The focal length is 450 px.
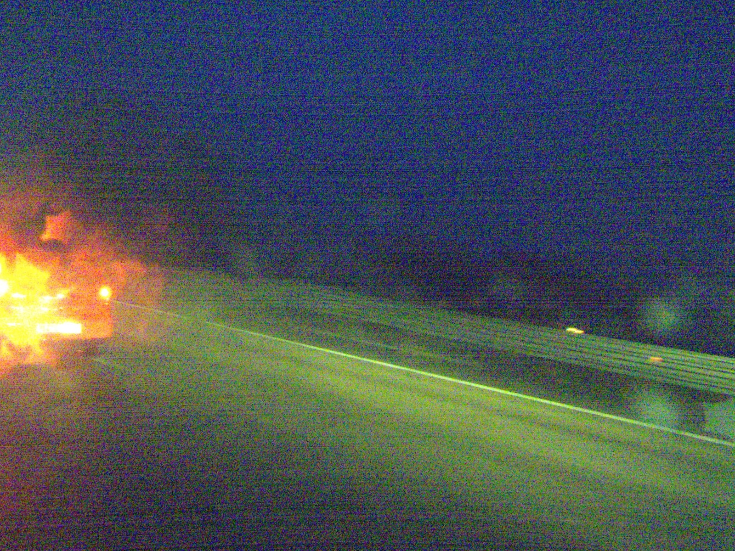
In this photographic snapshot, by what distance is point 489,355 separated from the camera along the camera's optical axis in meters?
12.6

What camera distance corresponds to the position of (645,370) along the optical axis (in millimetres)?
10057

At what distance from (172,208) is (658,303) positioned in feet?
111

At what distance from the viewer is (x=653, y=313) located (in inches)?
521

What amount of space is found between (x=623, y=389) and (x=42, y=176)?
37.0 meters

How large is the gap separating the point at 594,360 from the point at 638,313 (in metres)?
3.87

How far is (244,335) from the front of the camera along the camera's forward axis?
1146 cm

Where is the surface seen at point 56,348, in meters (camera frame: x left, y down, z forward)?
(3.09, 0.70, 4.44)

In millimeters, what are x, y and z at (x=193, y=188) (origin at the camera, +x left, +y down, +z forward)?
(16378, -7860, 42714)

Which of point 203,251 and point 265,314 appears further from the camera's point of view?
point 203,251

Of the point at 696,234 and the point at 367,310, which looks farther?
the point at 367,310

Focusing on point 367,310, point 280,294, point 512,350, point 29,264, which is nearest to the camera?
point 29,264

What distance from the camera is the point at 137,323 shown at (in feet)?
17.2

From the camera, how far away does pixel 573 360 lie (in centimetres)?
1074

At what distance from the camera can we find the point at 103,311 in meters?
4.88

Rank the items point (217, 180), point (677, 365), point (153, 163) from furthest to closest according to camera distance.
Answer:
point (217, 180), point (153, 163), point (677, 365)

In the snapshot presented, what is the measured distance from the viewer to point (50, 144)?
1217 inches

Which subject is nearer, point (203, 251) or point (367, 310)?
point (367, 310)

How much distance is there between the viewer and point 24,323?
450 centimetres

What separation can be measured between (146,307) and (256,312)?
10.8m

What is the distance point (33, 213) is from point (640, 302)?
36782 mm

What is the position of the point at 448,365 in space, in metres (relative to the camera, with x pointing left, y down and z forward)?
(-2.13, 2.29, 11.97)

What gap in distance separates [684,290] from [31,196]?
38.3 meters
